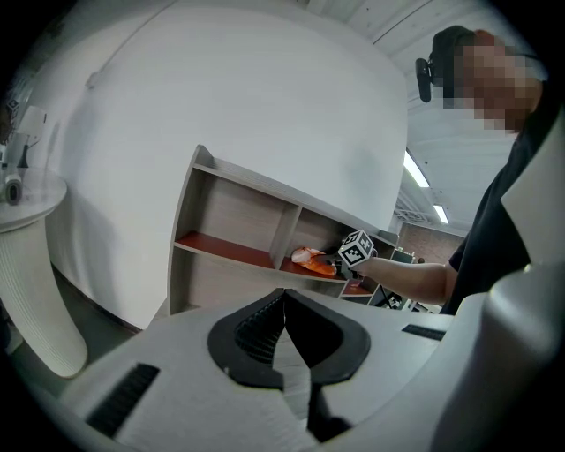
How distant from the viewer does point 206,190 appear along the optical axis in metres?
0.418

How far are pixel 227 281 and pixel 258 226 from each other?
26.3 cm

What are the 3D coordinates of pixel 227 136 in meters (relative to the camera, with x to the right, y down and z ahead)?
(-0.187, -0.302, 0.394)

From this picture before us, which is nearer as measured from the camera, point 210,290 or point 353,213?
point 210,290

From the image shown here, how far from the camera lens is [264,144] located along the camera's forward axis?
431 mm

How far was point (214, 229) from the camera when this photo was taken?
17.78 inches

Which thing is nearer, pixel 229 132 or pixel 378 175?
pixel 229 132

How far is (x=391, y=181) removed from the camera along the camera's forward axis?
0.628 m

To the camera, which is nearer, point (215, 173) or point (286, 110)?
point (215, 173)

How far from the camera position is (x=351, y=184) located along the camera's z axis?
1.817ft

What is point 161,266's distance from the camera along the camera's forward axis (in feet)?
1.328

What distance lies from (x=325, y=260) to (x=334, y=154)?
43.0 centimetres

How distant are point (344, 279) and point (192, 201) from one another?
623mm

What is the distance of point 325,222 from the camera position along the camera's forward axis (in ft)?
1.851

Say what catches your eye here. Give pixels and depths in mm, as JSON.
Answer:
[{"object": "tissue pack", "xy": [312, 259], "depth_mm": 482}]

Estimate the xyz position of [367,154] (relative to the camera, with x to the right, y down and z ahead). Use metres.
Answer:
(0.425, -0.341, 0.550)

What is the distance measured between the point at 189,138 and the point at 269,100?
12.85 inches

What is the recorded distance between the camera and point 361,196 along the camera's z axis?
1.907 feet
